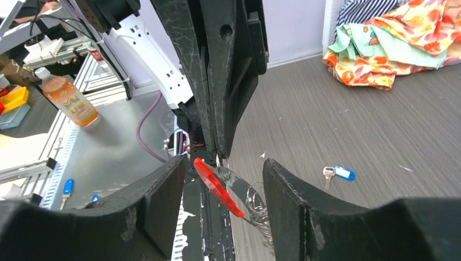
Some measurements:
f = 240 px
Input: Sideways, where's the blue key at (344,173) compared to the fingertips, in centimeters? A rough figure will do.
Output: 25 centimeters right, approximately.
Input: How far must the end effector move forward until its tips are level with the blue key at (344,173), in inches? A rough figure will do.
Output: Around 7 inches forward.
